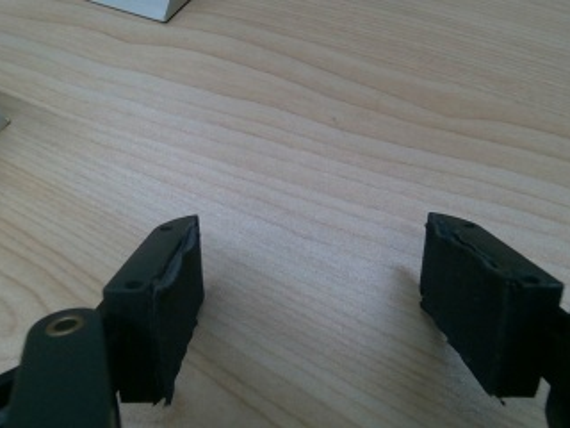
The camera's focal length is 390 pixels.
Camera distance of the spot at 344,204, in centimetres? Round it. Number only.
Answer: 12
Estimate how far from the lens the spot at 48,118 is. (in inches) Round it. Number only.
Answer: 6
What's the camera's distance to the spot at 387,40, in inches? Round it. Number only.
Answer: 7
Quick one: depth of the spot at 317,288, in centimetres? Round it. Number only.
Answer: 11
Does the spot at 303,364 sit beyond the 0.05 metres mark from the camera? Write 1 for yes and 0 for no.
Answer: 1
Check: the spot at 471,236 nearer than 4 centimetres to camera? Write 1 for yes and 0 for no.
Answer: 0
